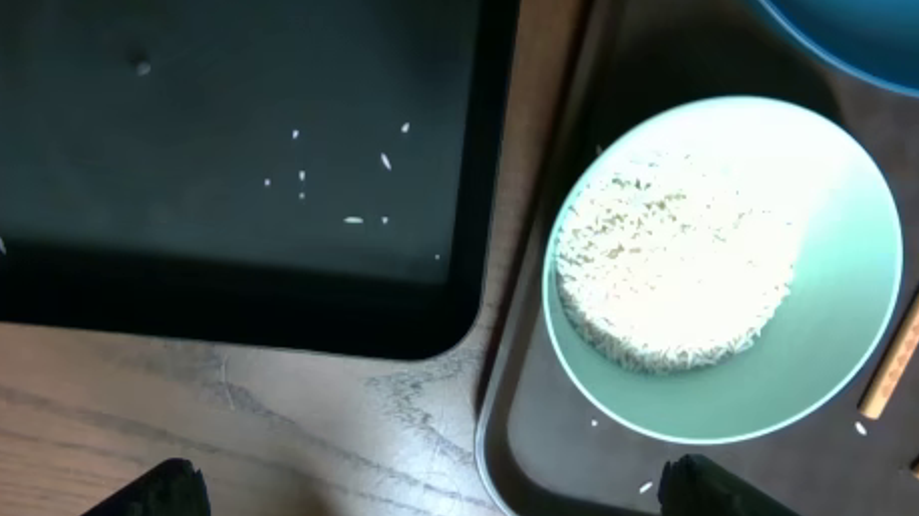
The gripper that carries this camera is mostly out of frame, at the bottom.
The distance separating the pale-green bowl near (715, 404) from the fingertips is 19 centimetres.
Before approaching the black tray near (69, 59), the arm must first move 13 centimetres left and 3 centimetres up.
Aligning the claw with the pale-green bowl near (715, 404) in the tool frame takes 11 centimetres right and 8 centimetres down.
